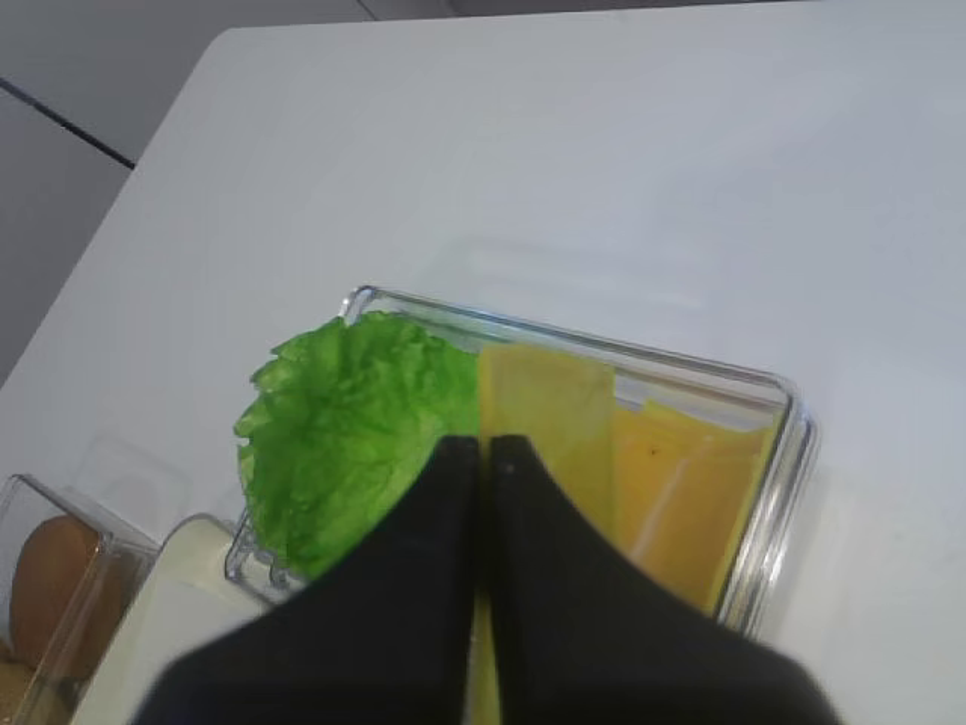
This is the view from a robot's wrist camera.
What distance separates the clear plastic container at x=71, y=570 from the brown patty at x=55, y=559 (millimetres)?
roughly 21 mm

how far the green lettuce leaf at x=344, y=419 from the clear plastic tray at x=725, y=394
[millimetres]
roughly 157 mm

